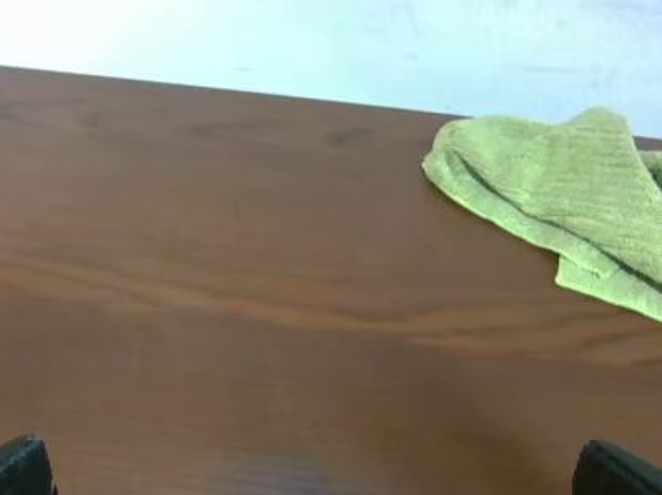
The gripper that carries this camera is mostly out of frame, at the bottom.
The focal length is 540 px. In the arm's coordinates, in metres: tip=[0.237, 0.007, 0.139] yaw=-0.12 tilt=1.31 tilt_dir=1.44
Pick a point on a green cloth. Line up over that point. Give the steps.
Green cloth: pixel (661, 226)
Going straight down, the gripper lands: below the picture
Gap right in the picture ≈ 0.236 m
Gap up in the picture ≈ 0.247 m
Picture right, in the arm's axes = (cos(yaw), sin(yaw)) = (cos(-0.12), sin(-0.12)) = (0.993, -0.120)
Picture up, in the arm's axes = (-sin(yaw), cos(yaw)) = (0.120, 0.993)
Move = gap right × picture right + gap up × picture up = 0.236 × (0.993, -0.120) + 0.247 × (0.120, 0.993) = (0.264, 0.217) m
New position = tip + move = (0.237, 0.007) + (0.264, 0.217) = (0.501, 0.224) m
Length of the move = √(0.264² + 0.217²) = 0.342 m
Lined up before moving (within 0.02 m)? 0.342 ≥ 0.02, so no
